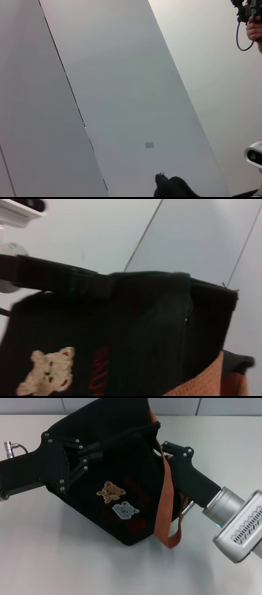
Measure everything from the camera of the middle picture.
<question>The spot at pixel (77, 206) and the spot at pixel (235, 262): which of them is farther from the lens?
A) the spot at pixel (235, 262)
B) the spot at pixel (77, 206)</question>
<answer>B</answer>
<question>Checking: how far is the spot at pixel (211, 273) from my camera right now?
A) 2.88m
B) 5.93m
C) 0.68m
D) 1.40m</question>
<answer>C</answer>
<question>Not the pixel distance, the real one: how far is the spot at pixel (235, 262) from the spot at pixel (211, 273)?
A) 0.07m
B) 0.14m
C) 0.05m
D) 0.10m</question>
<answer>A</answer>
<question>If I drew a straight line from the spot at pixel (80, 229) to the spot at pixel (212, 262), how long would it be?
A) 0.41m
B) 0.65m</question>
<answer>A</answer>
<question>What distance is the spot at pixel (167, 268) from the camera at?
A) 2.38m
B) 0.79m
C) 1.37m
D) 0.46m</question>
<answer>B</answer>
<question>How much distance lies between the spot at pixel (77, 206) and the spot at pixel (194, 235), point to point?
A) 0.24m
B) 0.38m
C) 0.16m</question>
<answer>B</answer>
<question>What's the camera's distance to the spot at pixel (212, 262)?
A) 0.70m
B) 0.48m</question>
<answer>A</answer>
